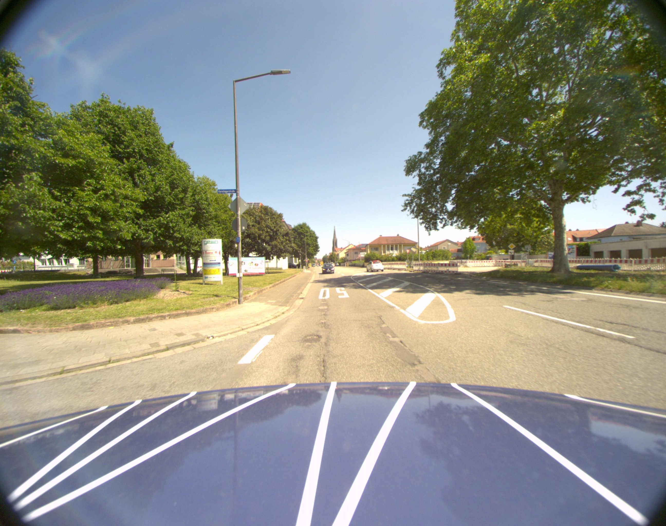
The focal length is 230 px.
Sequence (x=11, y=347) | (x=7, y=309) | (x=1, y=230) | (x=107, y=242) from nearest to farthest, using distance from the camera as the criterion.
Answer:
(x=11, y=347), (x=7, y=309), (x=1, y=230), (x=107, y=242)

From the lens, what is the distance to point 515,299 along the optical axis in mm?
8796

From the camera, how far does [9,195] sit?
8483mm

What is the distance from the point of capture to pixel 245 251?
3489 cm

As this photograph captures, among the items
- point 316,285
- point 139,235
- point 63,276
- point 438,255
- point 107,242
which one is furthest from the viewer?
point 438,255

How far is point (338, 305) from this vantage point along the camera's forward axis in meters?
9.61

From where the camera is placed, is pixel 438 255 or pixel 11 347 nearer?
pixel 11 347

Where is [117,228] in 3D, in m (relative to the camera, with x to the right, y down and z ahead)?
(-10.08, -1.70, 10.89)

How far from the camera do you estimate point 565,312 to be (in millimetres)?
6549

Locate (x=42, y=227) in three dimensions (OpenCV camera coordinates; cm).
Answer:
(-1059, -137, 849)

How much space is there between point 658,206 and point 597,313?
1383 cm

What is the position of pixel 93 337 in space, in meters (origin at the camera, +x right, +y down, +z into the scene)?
(-5.63, 1.69, 5.46)

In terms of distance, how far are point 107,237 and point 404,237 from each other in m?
73.0

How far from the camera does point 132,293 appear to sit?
26.9 feet

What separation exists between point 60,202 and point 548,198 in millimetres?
29904

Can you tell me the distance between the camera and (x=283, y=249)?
3022cm

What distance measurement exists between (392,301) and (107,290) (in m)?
11.1

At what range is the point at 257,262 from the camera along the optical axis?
23.9 m

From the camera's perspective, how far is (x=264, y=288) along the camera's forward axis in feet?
43.9

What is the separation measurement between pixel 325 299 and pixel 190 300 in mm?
5608

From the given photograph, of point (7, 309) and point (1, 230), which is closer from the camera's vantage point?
point (7, 309)

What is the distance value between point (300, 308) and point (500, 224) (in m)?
24.9
